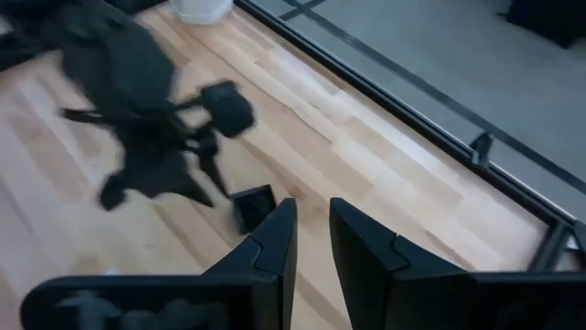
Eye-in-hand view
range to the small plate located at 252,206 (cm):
41.9
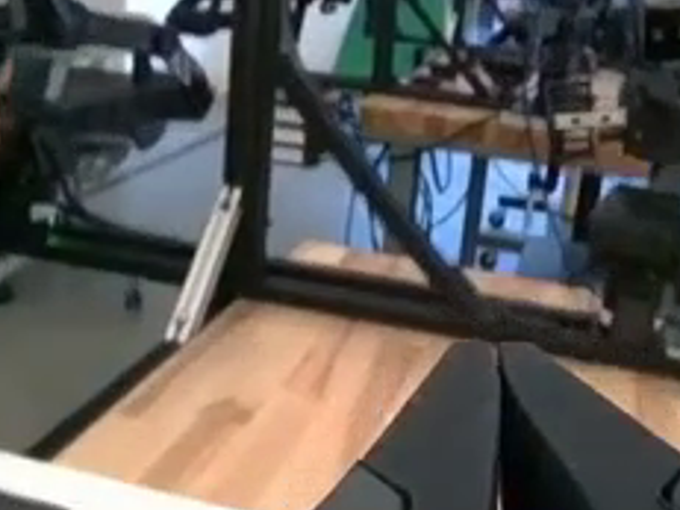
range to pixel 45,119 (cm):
97.3
